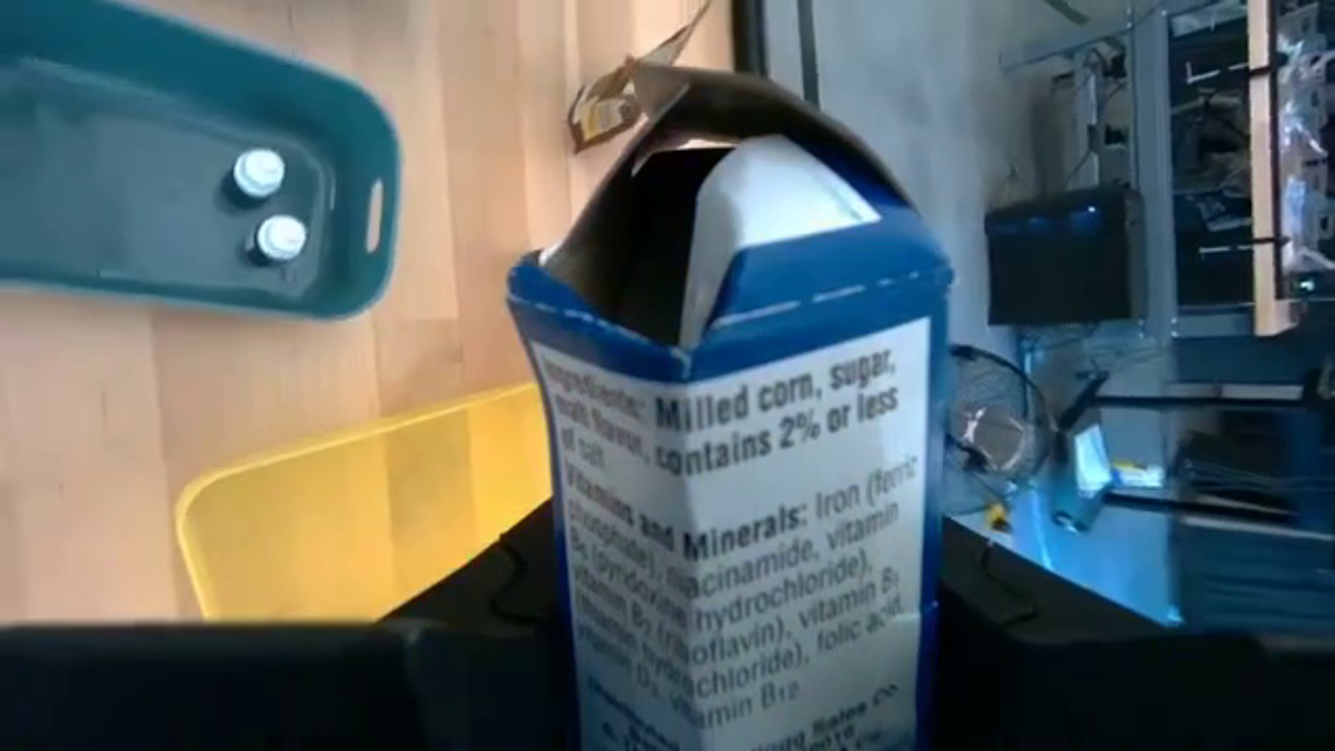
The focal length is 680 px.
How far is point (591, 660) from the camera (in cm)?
6.2
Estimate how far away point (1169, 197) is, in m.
2.399
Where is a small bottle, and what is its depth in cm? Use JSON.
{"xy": [276, 247], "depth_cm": 28.6}
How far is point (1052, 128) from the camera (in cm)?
310.3
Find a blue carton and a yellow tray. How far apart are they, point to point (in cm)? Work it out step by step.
Blue carton: pixel (731, 305), depth ~ 4.9 cm
Yellow tray: pixel (326, 528), depth ~ 33.4 cm
Gap across the image ~ 19.1 cm
Depth gap = 33.4 - 4.9 = 28.5 cm
Distance = sqrt(gap across the image**2 + depth gap**2) = sqrt(19.1**2 + 28.5**2) = 34.3 cm
